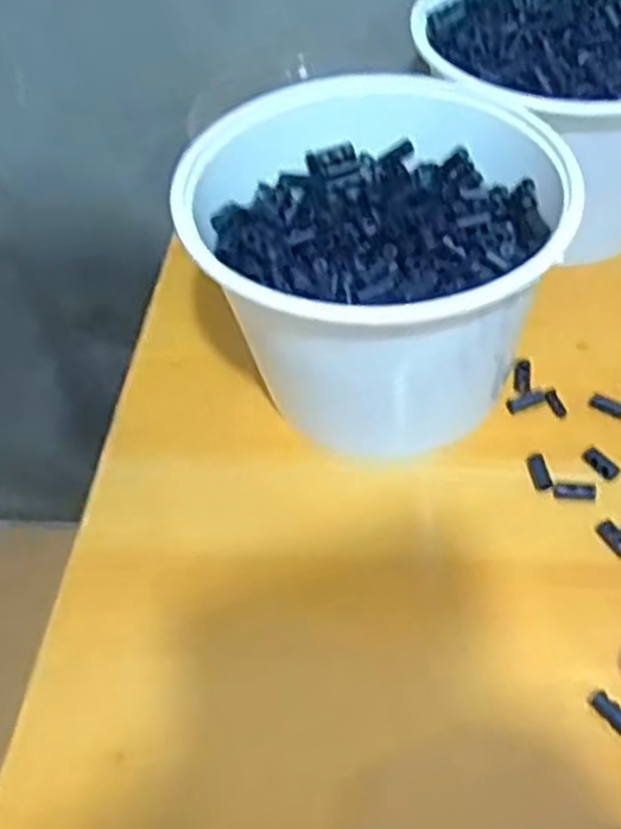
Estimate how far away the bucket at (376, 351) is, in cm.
43.0
